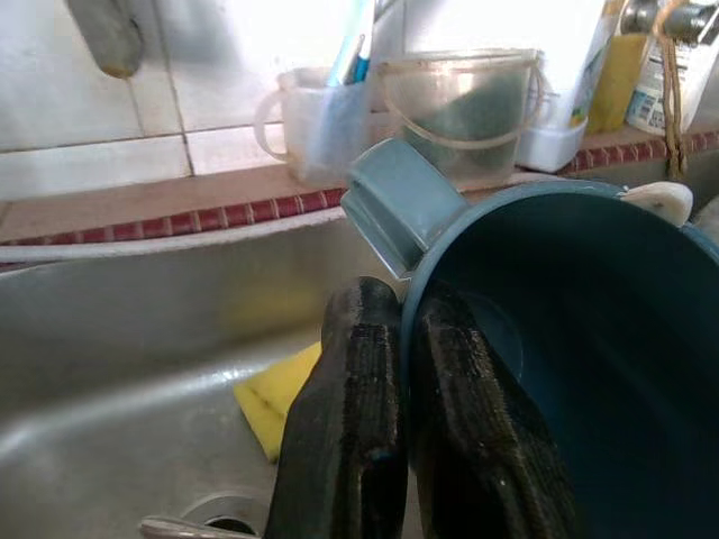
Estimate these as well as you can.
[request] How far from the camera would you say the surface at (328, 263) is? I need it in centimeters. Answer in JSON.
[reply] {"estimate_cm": 36.7}
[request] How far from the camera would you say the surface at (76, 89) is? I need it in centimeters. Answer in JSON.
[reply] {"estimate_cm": 32.0}
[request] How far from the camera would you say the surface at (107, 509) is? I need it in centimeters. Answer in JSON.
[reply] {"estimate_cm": 31.9}
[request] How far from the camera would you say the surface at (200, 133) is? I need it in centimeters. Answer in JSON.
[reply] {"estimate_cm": 36.8}
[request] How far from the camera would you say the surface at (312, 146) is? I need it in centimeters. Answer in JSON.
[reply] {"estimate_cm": 34.3}
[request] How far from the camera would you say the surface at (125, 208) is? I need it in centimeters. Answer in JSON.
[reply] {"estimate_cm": 33.8}
